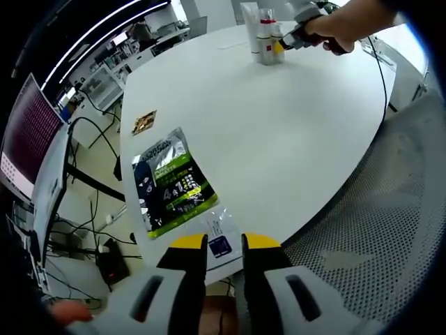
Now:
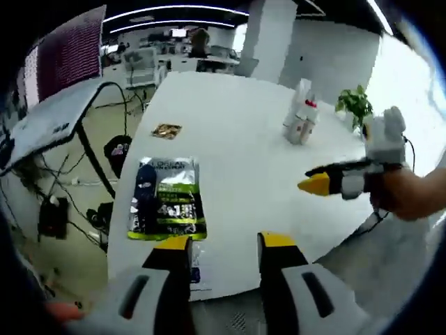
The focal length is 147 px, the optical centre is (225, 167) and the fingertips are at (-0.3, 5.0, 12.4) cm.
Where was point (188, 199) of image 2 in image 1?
[186, 170]
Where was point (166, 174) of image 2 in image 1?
[158, 160]
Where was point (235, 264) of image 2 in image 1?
[263, 210]
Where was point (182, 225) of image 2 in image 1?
[189, 199]
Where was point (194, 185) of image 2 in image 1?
[186, 154]
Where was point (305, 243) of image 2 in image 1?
[339, 146]
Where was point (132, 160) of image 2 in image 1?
[126, 167]
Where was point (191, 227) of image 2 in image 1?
[199, 196]
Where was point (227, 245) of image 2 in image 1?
[244, 194]
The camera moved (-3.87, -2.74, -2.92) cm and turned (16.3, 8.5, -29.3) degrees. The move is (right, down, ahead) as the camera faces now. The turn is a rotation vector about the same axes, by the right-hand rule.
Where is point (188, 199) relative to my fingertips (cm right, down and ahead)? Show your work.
In image 1: (186, 170)
Lens distortion: small
With the camera's turn undone = (186, 170) rotated by (-16.3, -8.5, 29.3) degrees = (154, 185)
Disparity in x = 154 − 188 = -34 px
Pixels from centre = 154 − 225 = -71 px
Depth = (focal length × move right − pixels from centre × move ahead) ÷ disparity = (147 × (-3.87) − (-71) × (-2.92)) ÷ (-34) = (-568.89 − 207.32) ÷ (-34) = -776.21 ÷ (-34) = 22.8 cm
Right of the camera ≈ -5.9 cm
Down from the camera ≈ 5.1 cm
From the fingertips = (right, down, depth) − fingertips = (-5.9, 5.1, 22.8) − (-0.3, 5.0, 12.4) = (-5.6, 0.1, 10.4) cm
Between the fingers? no
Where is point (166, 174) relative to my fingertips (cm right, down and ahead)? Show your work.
In image 1: (158, 160)
Lens distortion: small
With the camera's turn undone = (158, 160) rotated by (-16.3, -8.5, 29.3) degrees = (133, 161)
Disparity in x = 133 − 166 = -33 px
Pixels from centre = 133 − 225 = -92 px
Depth = (focal length × move right − pixels from centre × move ahead) ÷ disparity = (147 × (-3.87) − (-92) × (-2.92)) ÷ (-33) = (-568.89 − 268.64) ÷ (-33) = -837.53 ÷ (-33) = 25.4 cm
Right of the camera ≈ -10.7 cm
Down from the camera ≈ 1.3 cm
From the fingertips = (right, down, depth) − fingertips = (-10.7, 1.3, 25.4) − (-0.3, 5.0, 12.4) = (-10.4, -3.7, 13.0) cm
Between the fingers? no
